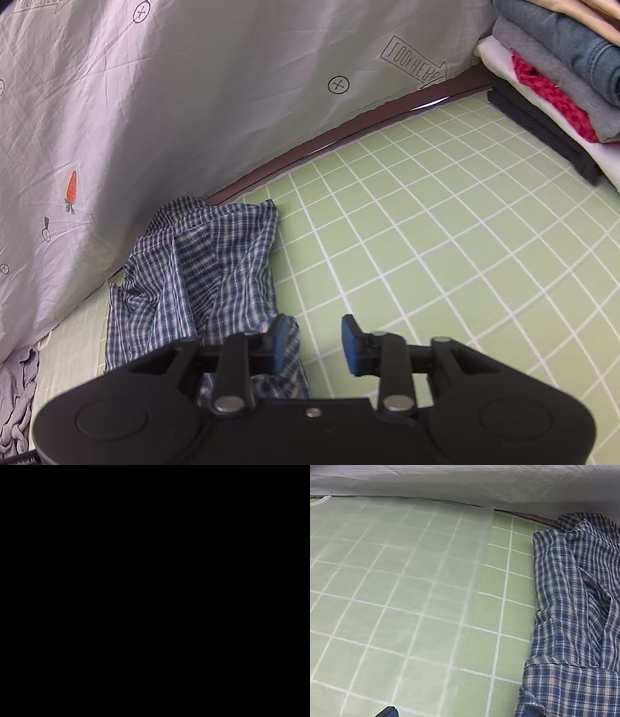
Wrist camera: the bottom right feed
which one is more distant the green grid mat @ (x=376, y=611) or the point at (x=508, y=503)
point at (x=508, y=503)
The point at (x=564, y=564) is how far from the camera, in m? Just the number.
0.285
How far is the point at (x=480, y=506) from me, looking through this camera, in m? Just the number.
0.409
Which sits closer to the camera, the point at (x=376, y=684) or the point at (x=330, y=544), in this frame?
point at (x=376, y=684)
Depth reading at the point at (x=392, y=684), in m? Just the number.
0.199
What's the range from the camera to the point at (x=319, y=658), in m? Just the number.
0.204
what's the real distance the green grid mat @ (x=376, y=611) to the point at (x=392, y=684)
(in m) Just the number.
0.079
